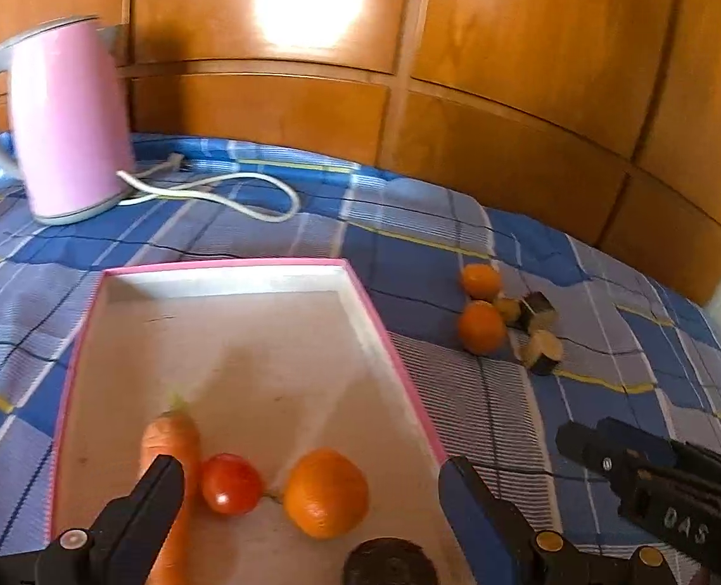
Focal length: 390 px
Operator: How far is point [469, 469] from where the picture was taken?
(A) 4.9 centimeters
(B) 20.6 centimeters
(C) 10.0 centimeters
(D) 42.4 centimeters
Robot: (C)
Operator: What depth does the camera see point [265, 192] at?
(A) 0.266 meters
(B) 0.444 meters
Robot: (B)
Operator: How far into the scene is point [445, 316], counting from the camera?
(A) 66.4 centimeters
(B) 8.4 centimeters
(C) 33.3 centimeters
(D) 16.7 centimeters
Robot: (C)
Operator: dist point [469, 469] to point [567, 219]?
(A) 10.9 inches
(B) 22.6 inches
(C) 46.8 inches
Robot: (B)
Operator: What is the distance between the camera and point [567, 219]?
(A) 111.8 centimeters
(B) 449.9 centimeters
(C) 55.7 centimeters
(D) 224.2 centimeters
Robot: (C)
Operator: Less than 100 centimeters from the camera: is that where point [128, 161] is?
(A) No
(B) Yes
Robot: (B)
